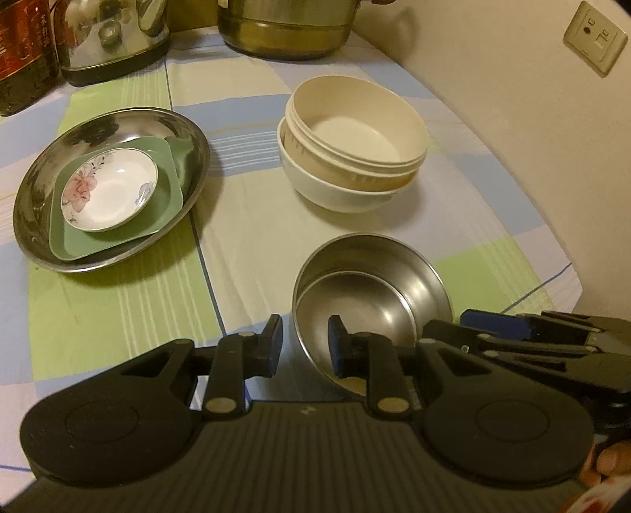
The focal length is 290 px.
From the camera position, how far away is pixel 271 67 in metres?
0.413

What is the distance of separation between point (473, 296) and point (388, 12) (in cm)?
62.9

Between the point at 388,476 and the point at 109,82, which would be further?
the point at 109,82

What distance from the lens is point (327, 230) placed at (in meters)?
0.263

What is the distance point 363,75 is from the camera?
45.2cm

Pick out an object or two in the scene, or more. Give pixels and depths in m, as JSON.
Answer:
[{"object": "small white floral saucer", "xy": [110, 189], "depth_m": 0.239}, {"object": "table", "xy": [117, 300], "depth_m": 0.194}, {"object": "shallow round steel plate", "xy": [185, 134], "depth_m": 0.264}, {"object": "square green dish", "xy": [165, 209], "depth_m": 0.237}, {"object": "round stainless-steel bowl", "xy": [371, 291], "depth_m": 0.218}]

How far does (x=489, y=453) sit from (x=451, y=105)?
0.576m

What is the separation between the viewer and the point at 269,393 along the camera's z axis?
7.28 inches

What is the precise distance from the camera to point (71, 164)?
234 millimetres

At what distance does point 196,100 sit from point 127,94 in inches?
4.77

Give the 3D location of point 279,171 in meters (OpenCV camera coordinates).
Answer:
(-0.029, -0.079, 0.290)

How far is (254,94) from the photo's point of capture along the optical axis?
0.360 meters

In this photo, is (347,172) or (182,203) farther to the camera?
(182,203)

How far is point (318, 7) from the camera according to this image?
344 mm

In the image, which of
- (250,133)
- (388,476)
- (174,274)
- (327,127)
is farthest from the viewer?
(250,133)

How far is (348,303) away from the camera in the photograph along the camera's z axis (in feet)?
0.704

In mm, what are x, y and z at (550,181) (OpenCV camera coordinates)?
(374, -106, 329)

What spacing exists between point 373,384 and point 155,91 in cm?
44.5
